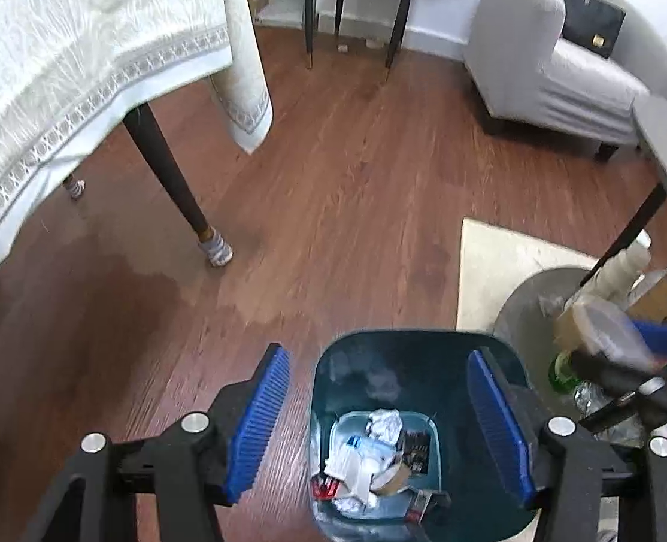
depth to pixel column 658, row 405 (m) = 0.087
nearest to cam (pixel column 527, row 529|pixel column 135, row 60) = pixel column 135, row 60
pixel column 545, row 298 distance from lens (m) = 0.568
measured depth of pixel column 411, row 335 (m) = 0.369
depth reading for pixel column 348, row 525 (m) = 0.444
